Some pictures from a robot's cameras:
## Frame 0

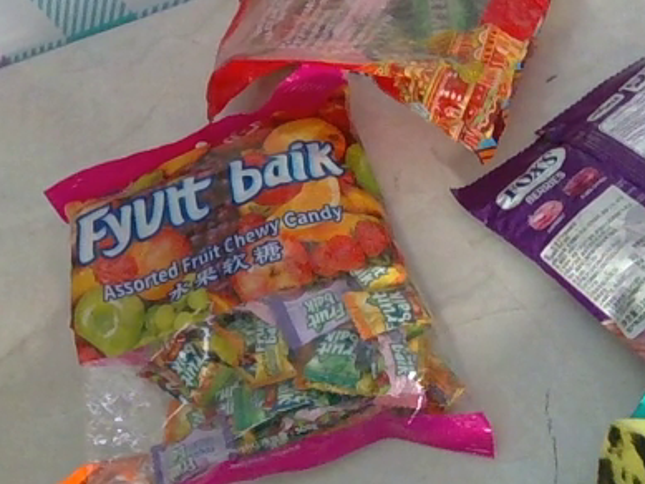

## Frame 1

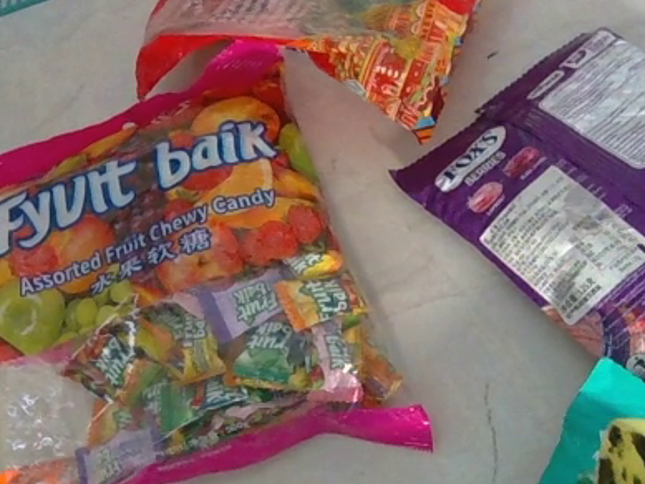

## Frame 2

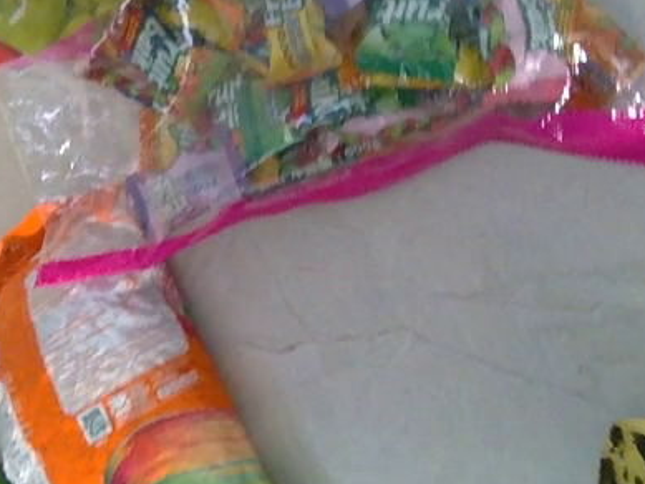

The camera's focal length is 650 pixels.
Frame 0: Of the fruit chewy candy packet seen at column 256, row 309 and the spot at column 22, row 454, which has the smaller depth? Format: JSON {"value": "fruit chewy candy packet seen at column 256, row 309"}
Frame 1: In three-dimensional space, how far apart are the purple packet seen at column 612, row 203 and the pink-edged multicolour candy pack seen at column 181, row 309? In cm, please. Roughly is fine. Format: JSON {"value_cm": 20}
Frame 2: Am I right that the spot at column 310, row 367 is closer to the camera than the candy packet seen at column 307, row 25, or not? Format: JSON {"value": false}
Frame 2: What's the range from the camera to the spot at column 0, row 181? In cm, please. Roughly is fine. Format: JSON {"value_cm": 31}
